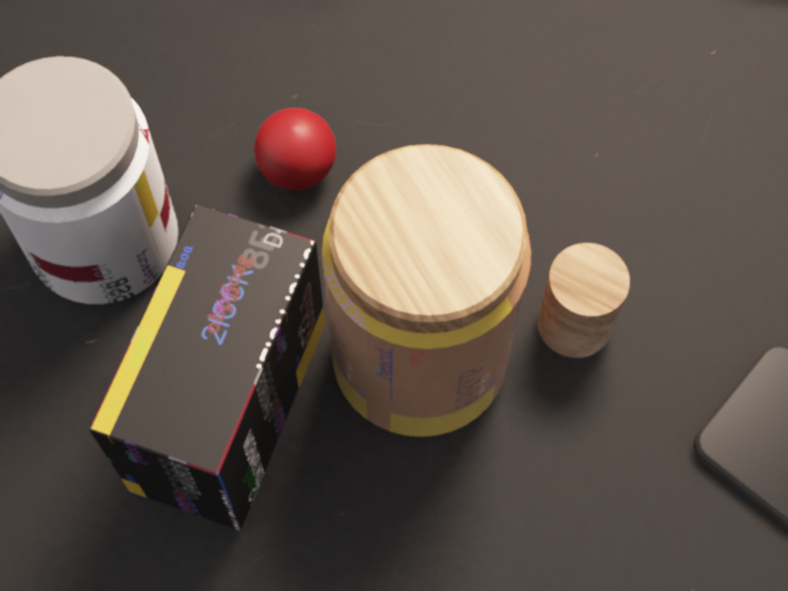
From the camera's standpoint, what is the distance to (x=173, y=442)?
19.90 inches

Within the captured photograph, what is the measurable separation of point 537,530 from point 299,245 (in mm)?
168

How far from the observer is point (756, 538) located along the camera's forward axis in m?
0.582

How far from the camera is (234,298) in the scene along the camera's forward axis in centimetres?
53.0

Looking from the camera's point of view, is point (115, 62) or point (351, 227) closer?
point (351, 227)

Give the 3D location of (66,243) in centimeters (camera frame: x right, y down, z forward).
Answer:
(-14.0, -2.2, 56.1)

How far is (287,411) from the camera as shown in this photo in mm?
598

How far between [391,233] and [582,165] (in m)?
0.196

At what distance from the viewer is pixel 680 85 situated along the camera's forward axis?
679 millimetres

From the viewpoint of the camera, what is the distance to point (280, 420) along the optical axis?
1.932ft

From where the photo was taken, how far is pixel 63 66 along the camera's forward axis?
0.551 meters

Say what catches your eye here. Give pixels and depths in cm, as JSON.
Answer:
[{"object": "ball", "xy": [295, 149], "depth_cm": 61.9}]

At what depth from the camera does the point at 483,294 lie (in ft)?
1.585

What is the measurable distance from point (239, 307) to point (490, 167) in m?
0.116

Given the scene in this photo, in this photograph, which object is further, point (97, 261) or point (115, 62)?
point (115, 62)

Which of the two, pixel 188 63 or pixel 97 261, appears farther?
pixel 188 63

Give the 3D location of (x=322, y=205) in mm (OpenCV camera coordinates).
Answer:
(-35, -45, 649)

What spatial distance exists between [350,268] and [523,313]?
16.0 centimetres
